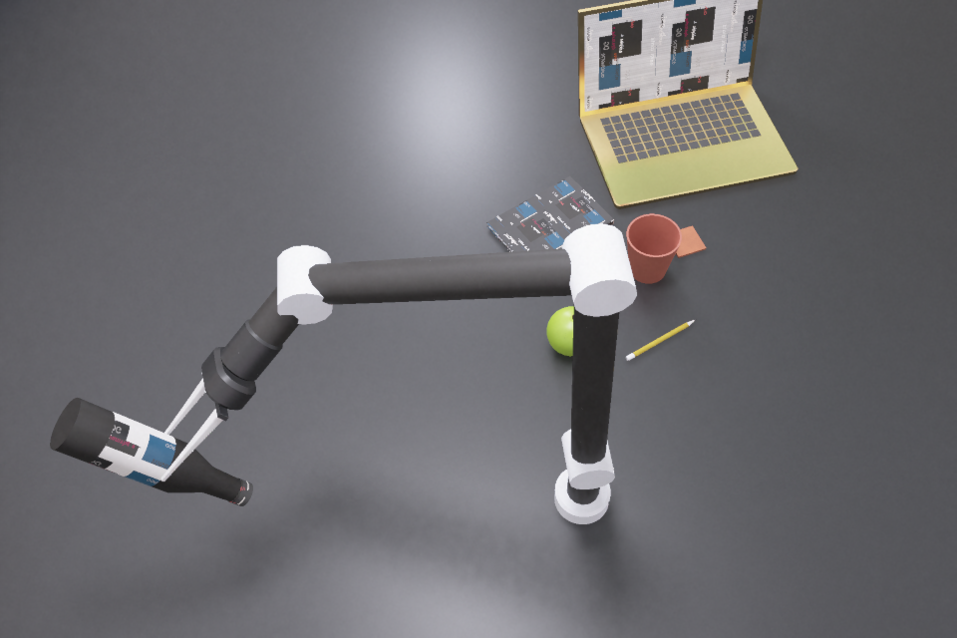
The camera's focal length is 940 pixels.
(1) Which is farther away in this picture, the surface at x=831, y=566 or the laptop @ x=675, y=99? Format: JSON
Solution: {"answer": "laptop @ x=675, y=99"}
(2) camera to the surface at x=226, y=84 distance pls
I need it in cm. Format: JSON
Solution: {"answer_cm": 180}
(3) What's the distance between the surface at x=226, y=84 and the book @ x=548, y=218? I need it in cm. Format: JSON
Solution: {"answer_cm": 70}
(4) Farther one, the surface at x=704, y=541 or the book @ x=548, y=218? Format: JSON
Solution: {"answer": "book @ x=548, y=218"}
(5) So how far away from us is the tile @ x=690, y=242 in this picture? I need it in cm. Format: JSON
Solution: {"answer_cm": 156}
